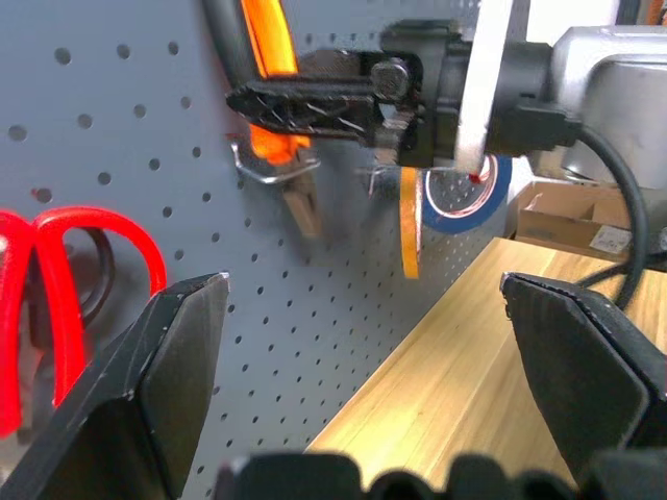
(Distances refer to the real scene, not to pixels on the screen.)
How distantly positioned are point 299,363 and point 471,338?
229 millimetres

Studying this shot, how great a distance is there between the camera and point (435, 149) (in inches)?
6.88

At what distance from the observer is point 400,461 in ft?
1.107

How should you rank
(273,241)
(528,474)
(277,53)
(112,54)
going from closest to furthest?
(528,474) → (112,54) → (277,53) → (273,241)

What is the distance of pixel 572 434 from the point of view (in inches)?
3.05

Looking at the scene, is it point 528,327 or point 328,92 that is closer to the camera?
point 528,327

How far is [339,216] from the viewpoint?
1.031 ft

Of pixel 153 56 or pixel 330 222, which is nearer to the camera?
pixel 153 56

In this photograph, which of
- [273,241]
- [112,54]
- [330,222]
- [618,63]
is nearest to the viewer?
[618,63]

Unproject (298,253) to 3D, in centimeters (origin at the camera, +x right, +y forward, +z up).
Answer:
(-2.4, 28.8, -0.1)

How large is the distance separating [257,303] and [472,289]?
1.159 ft

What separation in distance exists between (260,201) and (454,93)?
0.432ft

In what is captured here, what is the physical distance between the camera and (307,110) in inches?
6.87

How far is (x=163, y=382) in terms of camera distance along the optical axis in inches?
2.66

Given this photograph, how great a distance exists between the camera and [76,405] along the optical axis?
0.195ft

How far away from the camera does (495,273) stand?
0.563 m

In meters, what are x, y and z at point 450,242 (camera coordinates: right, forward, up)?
(0.143, 0.499, 0.012)

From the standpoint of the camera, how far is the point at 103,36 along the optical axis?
164 mm

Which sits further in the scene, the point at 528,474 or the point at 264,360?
the point at 264,360

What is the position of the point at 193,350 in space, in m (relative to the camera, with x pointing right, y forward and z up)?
(-0.027, 0.081, -0.019)

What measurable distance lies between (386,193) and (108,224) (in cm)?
24.8

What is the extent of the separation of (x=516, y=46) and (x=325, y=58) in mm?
98

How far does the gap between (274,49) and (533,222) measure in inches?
36.82
